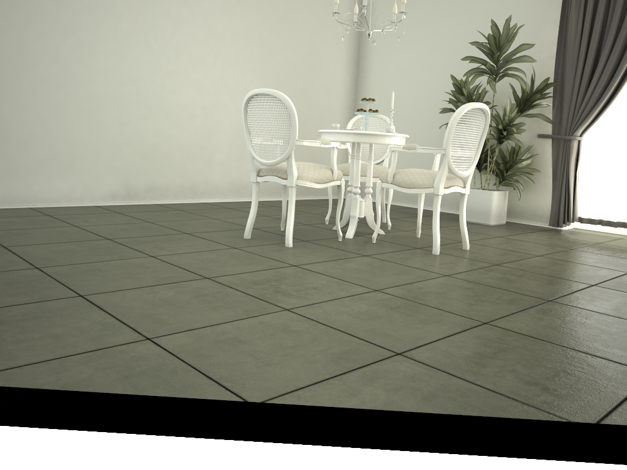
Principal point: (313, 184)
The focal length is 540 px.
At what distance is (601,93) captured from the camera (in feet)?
16.6

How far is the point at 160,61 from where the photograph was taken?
18.4 ft

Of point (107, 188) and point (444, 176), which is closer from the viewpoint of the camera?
point (444, 176)

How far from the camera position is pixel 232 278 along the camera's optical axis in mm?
2738

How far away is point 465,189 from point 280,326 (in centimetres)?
232

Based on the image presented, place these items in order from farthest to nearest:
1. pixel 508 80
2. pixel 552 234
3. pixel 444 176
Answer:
1. pixel 508 80
2. pixel 552 234
3. pixel 444 176

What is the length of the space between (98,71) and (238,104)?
5.39ft

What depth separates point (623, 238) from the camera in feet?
16.9

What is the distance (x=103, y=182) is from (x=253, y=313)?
3.65 meters

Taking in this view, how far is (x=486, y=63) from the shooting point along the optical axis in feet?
17.7

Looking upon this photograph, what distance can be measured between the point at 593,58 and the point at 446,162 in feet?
8.19

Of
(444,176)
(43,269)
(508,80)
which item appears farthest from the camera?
(508,80)

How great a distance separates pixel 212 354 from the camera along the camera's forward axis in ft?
5.69

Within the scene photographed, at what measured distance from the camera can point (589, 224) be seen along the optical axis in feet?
18.5

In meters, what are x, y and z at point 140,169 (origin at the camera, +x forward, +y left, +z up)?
(5.55, 1.78, 0.14)

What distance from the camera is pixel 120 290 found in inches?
94.1

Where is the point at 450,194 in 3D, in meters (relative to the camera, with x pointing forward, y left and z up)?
(6.54, -1.66, -0.13)

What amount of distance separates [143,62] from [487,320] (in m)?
4.42

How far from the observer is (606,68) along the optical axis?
5012 mm

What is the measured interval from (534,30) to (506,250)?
115 inches

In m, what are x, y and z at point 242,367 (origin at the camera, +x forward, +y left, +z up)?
(1.65, 0.22, -0.56)

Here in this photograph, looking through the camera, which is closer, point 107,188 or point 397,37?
point 107,188

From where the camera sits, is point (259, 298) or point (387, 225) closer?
point (259, 298)
